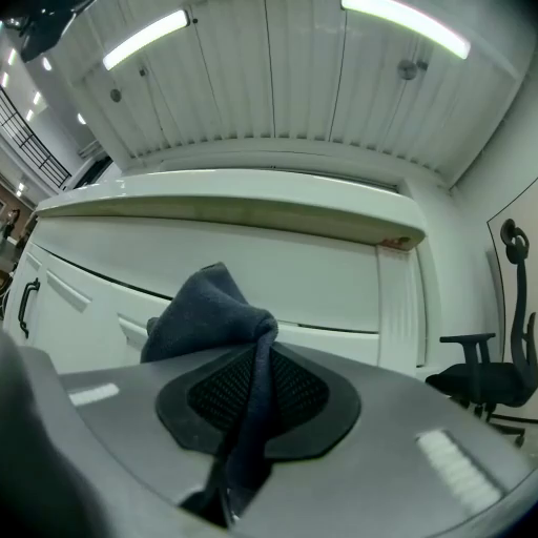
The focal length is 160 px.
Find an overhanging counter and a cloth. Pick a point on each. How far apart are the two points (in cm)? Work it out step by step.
Overhanging counter: pixel (241, 211), depth: about 14.6 cm
Cloth: pixel (210, 310), depth: about 10.5 cm
Offset in the image plane: about 8.4 cm
Depth offset = 14.6 - 10.5 = 4.1 cm
Straight-line distance = sqrt(offset in the image plane^2 + depth offset^2) = sqrt(8.4^2 + 4.1^2) = 9.3 cm
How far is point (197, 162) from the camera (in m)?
1.972
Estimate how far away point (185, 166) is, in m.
2.045
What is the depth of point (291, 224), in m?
0.148
